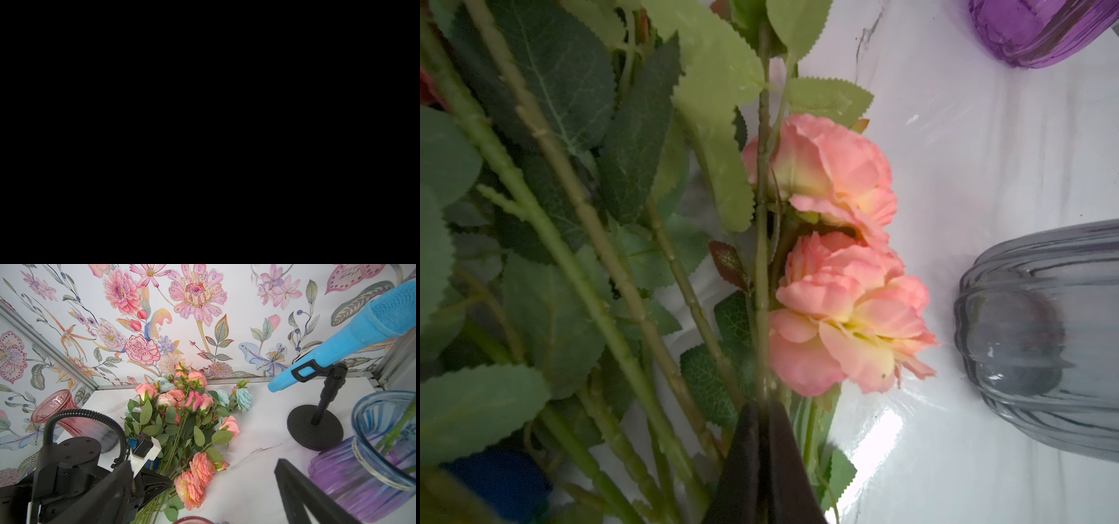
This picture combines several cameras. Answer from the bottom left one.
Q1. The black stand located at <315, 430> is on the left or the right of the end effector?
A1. right

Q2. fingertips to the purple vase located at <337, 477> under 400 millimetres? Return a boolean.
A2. true

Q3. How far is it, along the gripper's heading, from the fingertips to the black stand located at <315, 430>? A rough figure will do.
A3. 21 centimetres

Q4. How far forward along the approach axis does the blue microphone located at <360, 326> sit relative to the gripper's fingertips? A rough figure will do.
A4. 13 centimetres

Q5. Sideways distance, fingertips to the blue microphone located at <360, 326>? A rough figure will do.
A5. 19 centimetres right

